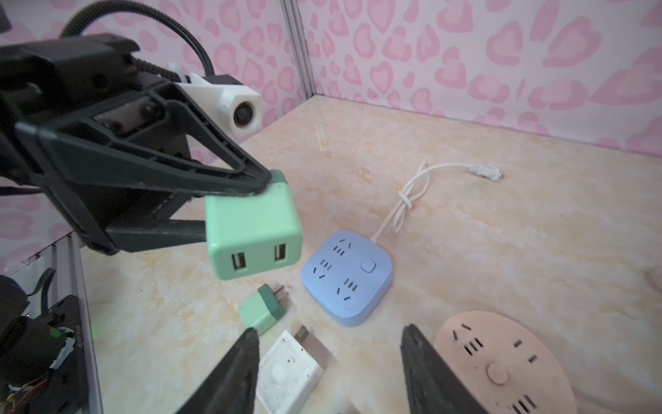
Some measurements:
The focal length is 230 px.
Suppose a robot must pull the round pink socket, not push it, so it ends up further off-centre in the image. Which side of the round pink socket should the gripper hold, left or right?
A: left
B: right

B

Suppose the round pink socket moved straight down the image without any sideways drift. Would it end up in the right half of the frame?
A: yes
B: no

A

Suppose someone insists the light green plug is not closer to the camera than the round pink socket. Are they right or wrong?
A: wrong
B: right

A

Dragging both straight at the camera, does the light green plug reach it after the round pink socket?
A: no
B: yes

A

